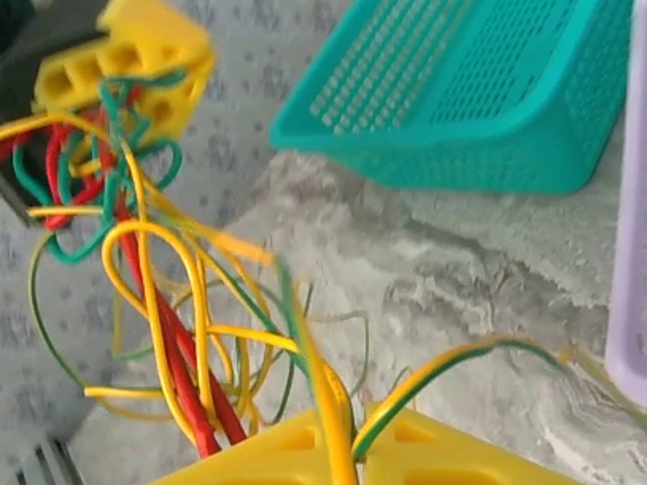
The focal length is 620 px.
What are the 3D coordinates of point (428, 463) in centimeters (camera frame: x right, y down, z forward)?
(1.2, 2.6, 7.4)

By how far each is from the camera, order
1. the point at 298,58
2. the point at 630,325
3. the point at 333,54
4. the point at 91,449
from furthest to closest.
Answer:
the point at 298,58
the point at 91,449
the point at 333,54
the point at 630,325

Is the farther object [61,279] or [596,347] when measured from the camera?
[61,279]

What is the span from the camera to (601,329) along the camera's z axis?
0.33 meters

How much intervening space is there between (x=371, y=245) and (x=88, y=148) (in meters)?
0.30

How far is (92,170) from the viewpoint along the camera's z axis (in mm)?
237

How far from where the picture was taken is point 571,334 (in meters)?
0.34

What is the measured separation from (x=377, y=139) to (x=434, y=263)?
10.9cm

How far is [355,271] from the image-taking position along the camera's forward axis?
1.634 feet

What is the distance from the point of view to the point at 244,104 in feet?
2.52

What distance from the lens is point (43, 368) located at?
693mm

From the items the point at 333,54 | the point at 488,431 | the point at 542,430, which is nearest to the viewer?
the point at 542,430

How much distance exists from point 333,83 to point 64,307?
396 mm

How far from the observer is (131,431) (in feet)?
1.93

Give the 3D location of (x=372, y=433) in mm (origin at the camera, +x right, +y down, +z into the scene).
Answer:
(6, 25, 82)

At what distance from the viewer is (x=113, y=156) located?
0.23 m

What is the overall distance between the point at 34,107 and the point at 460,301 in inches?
11.01

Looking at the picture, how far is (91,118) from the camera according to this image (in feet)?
0.75

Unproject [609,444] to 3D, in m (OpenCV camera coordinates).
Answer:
(0.135, 0.095, 0.291)

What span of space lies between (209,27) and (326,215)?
12.15 inches

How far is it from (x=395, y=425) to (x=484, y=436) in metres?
0.28

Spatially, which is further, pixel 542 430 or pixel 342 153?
pixel 342 153

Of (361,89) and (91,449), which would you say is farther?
(91,449)
